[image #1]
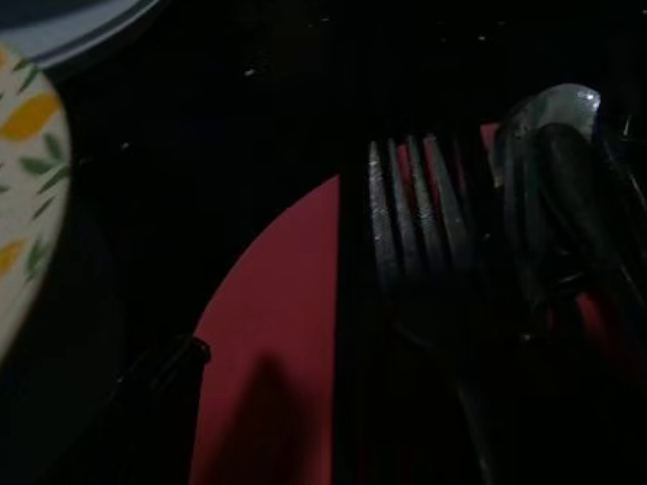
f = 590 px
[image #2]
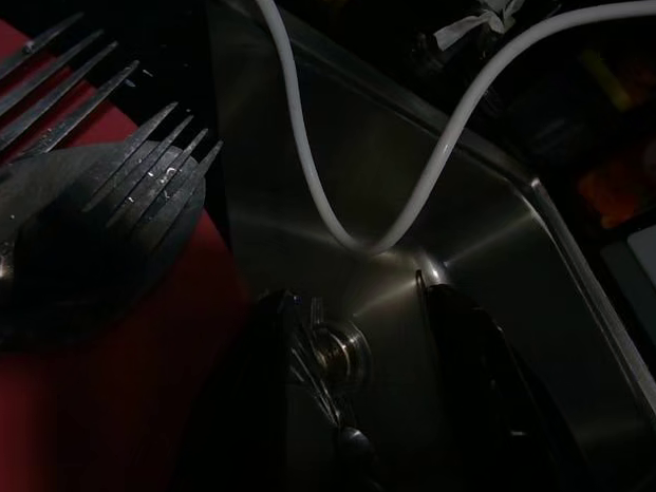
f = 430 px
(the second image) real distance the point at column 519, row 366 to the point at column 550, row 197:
57.3 centimetres
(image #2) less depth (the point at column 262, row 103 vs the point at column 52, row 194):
The point at column 52, row 194
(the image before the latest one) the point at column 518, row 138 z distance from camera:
17.6 centimetres
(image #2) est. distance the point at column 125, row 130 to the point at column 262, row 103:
24.2 centimetres
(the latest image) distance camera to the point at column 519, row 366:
7.6 centimetres
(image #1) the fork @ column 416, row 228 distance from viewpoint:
14.4 centimetres
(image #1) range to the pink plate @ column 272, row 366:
14.1 centimetres
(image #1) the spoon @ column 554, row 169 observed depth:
15.5 centimetres
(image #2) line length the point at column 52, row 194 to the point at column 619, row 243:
70.2 centimetres
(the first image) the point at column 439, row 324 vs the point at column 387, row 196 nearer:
The point at column 439, row 324
